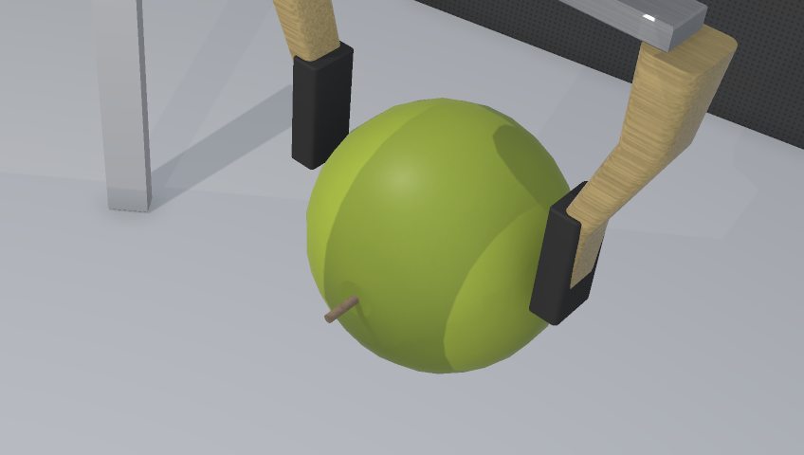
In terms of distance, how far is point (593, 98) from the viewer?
229.3cm

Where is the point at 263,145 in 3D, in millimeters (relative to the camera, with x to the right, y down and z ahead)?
(-242, -143, 2077)

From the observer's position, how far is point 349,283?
306 mm

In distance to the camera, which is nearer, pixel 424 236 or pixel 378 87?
pixel 424 236

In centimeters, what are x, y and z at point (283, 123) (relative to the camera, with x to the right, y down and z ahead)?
(-21.3, -18.6, 213.2)

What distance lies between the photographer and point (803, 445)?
1.67m

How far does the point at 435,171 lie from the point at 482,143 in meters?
0.01

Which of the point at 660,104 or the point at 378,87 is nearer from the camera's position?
the point at 660,104

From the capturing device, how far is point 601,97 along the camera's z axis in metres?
2.30

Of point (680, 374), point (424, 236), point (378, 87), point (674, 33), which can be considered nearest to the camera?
point (674, 33)

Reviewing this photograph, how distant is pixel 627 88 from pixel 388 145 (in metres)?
2.09

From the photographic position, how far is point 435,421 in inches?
64.36

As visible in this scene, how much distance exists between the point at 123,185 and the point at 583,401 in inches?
30.83

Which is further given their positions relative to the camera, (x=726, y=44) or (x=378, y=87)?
(x=378, y=87)

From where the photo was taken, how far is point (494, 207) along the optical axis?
0.29 metres

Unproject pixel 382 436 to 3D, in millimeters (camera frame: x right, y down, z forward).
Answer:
(-26, 282, 1605)

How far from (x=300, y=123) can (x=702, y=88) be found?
125 mm

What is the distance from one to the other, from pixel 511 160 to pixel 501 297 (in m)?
0.04

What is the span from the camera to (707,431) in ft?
5.47

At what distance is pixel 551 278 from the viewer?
0.29 m

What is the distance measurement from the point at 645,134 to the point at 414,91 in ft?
6.63

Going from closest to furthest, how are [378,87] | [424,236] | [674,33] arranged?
[674,33] → [424,236] → [378,87]

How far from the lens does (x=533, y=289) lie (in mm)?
293
